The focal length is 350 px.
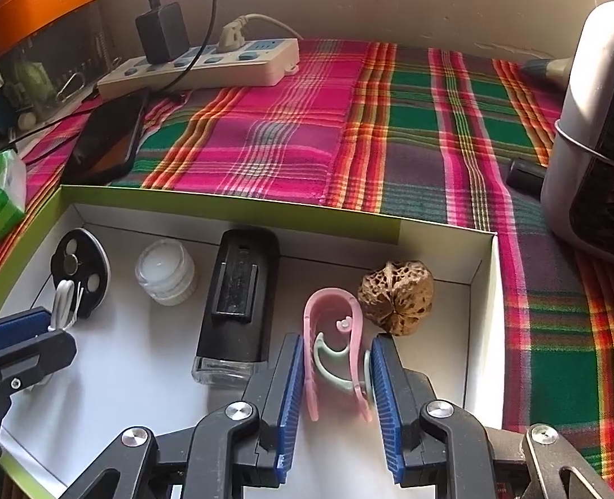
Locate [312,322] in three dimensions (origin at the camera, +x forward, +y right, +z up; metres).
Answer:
(0.126, 0.002, -0.027)

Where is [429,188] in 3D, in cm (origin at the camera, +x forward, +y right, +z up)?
(18.8, 6.9, 3.5)

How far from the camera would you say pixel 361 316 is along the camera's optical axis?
0.122m

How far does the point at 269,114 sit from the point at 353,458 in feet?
0.793

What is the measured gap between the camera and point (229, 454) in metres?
0.065

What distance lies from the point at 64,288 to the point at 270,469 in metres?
0.139

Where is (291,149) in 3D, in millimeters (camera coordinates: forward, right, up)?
(219, -11, 64)

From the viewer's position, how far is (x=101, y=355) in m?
0.142

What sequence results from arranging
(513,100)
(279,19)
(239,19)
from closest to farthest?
1. (513,100)
2. (239,19)
3. (279,19)

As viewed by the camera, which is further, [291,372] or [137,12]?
[137,12]

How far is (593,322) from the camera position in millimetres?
121

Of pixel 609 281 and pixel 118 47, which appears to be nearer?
pixel 609 281

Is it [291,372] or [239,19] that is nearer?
[291,372]

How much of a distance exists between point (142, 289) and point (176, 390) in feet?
0.194

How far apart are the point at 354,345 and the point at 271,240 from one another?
5.9 cm

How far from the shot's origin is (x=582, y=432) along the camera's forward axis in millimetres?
93

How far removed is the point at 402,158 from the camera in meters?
0.206

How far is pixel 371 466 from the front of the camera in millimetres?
103

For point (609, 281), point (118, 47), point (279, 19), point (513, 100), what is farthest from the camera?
point (118, 47)

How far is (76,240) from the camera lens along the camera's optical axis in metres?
0.157

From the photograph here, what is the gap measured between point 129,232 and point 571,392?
9.50 inches

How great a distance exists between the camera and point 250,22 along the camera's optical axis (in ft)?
1.142
